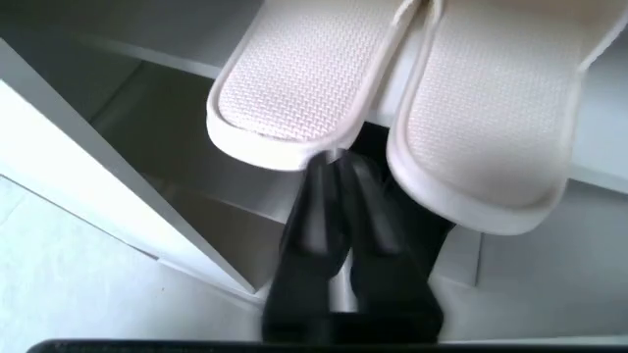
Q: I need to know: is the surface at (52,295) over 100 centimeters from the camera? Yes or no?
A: No
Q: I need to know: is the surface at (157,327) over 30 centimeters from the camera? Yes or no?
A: Yes
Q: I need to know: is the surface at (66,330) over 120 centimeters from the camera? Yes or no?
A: No
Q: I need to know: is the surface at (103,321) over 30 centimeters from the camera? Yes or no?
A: Yes
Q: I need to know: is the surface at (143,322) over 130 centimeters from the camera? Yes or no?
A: No
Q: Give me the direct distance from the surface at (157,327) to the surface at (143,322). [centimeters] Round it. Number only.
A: 3
